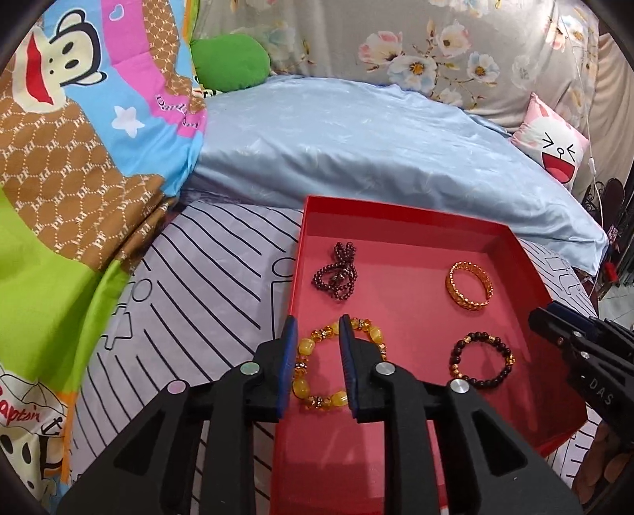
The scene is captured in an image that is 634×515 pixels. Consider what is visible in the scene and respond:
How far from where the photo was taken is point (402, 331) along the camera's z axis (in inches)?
7.20

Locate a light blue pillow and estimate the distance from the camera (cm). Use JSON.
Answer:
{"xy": [357, 150], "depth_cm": 33.5}

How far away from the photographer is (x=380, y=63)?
2.504 feet

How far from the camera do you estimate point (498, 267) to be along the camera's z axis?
235mm

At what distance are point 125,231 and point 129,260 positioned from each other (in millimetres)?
34

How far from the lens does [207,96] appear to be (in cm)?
60.5

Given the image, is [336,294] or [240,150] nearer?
[336,294]

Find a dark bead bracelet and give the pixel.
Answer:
(483, 360)

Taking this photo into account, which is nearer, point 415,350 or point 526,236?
point 415,350

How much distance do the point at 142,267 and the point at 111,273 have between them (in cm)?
3.9

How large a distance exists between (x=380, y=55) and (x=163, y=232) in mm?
1034

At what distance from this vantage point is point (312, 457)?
0.374ft

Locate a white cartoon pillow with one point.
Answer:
(557, 143)

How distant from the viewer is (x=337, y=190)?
0.35 m

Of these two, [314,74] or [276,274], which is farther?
[314,74]

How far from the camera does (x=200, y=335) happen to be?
0.17 m

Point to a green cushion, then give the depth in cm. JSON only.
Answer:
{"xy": [229, 63], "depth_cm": 61.4}

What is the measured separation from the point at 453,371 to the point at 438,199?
0.913 feet

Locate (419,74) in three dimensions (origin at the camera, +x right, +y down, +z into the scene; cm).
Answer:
(44.0, -79.0, 77.5)

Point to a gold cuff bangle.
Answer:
[471,286]

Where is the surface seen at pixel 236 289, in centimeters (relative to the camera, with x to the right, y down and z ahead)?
(-6.8, 2.7, 20.0)

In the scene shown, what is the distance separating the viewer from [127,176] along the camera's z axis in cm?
23.8

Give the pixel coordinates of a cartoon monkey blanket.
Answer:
(78, 139)
